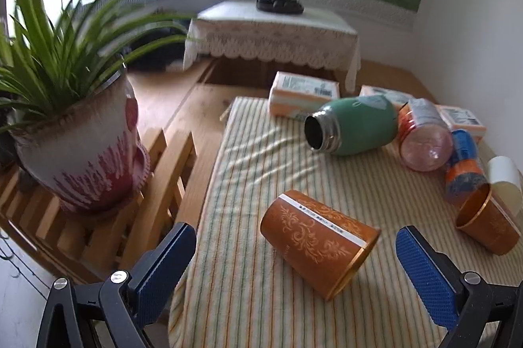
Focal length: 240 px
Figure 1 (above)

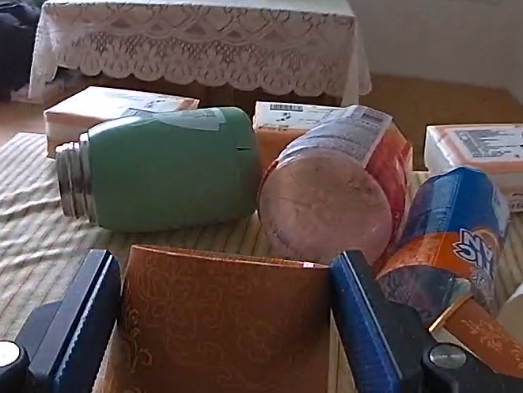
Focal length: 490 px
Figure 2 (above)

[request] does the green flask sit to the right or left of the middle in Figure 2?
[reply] left
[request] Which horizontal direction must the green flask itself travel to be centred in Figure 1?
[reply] left
